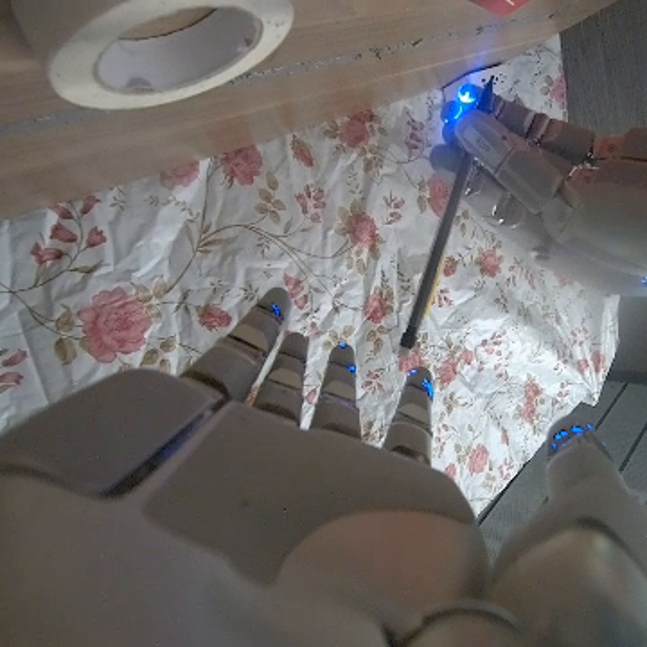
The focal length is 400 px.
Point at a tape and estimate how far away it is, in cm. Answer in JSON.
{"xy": [132, 53], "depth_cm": 20.5}
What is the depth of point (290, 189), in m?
0.62
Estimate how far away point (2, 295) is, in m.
0.44
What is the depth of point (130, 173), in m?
0.47
